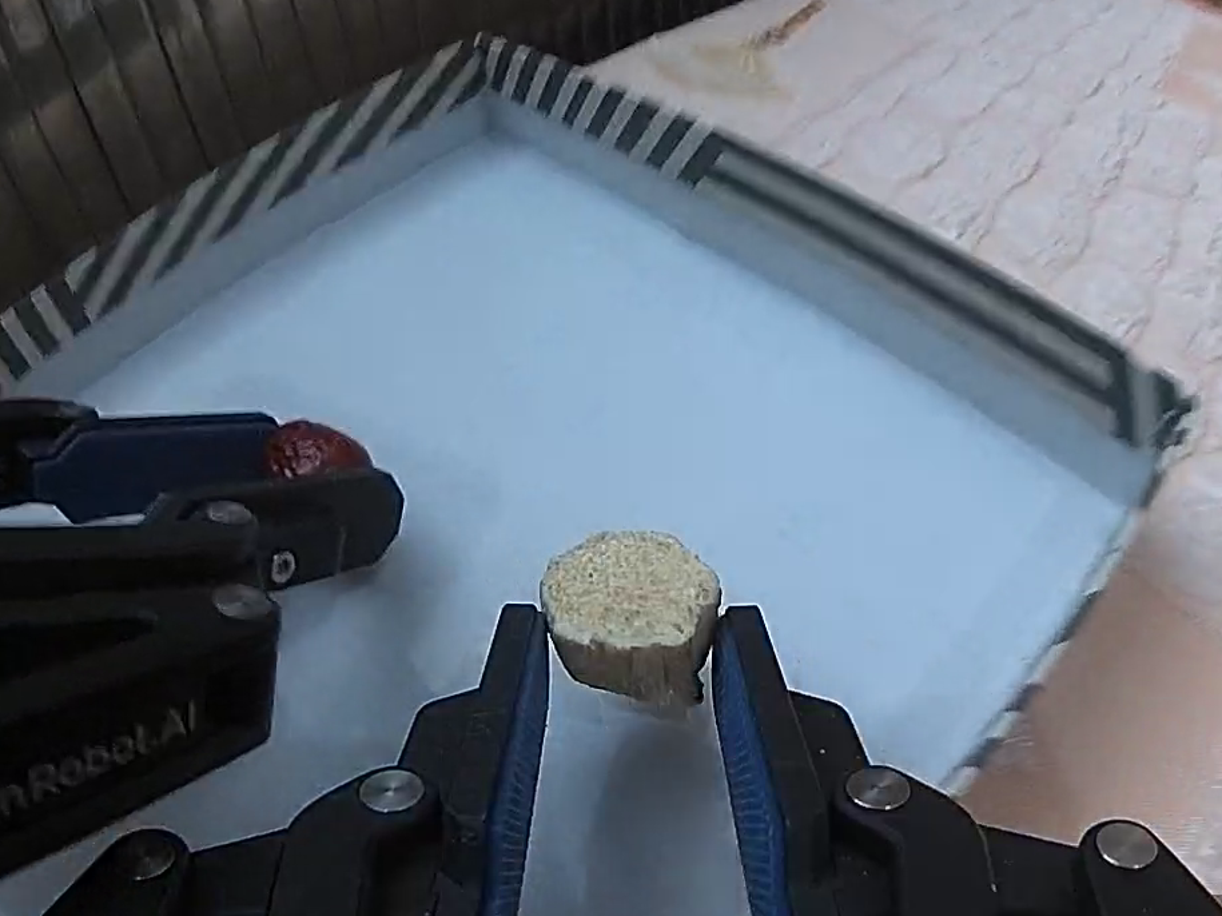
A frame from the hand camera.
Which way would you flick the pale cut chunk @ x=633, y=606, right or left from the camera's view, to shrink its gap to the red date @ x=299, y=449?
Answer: left
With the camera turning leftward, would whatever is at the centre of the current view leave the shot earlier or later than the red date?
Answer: earlier
